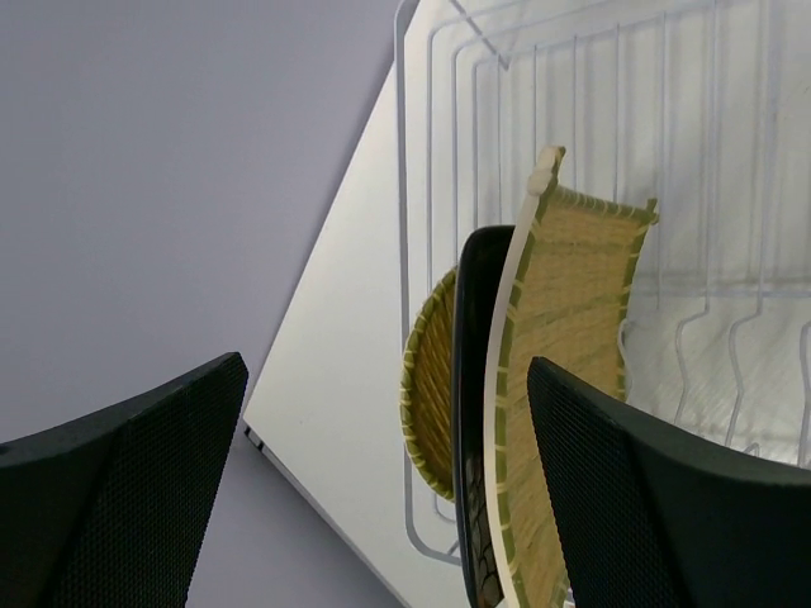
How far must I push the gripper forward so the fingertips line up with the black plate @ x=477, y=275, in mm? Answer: 69 mm
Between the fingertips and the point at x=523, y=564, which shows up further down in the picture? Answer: the point at x=523, y=564
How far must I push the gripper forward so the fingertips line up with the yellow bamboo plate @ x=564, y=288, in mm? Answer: 82 mm
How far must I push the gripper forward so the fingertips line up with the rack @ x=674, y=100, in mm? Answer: 258 mm
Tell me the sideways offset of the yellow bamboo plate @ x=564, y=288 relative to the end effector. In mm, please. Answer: 84 mm right
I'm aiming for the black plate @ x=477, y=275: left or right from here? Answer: right
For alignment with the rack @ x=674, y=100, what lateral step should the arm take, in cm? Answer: 19.6 cm right
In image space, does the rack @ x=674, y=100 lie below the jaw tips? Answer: no
